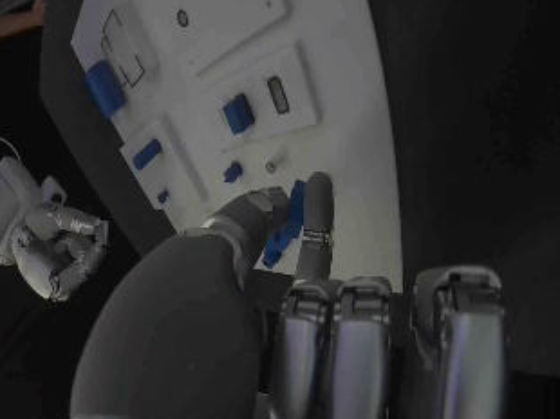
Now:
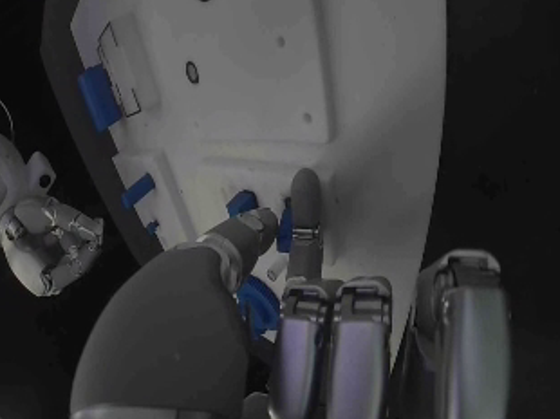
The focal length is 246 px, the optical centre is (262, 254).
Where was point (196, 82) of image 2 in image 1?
[186, 24]
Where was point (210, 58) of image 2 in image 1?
[196, 2]
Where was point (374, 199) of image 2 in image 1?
[333, 47]
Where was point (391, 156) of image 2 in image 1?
[333, 6]
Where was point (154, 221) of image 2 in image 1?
[163, 190]
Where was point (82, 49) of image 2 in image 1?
[83, 59]
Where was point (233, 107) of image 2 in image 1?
[217, 28]
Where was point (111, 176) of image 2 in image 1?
[118, 178]
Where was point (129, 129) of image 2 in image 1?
[132, 108]
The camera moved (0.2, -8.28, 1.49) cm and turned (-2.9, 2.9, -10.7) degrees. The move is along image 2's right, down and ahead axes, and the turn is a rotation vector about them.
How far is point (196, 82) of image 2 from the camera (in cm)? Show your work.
Match in image 1: (186, 24)
Lens distortion: too large to triangulate
Depth ≈ 14.0 cm
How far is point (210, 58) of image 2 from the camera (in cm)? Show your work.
Match in image 1: (196, 2)
Lens distortion: too large to triangulate
Depth ≈ 12.2 cm
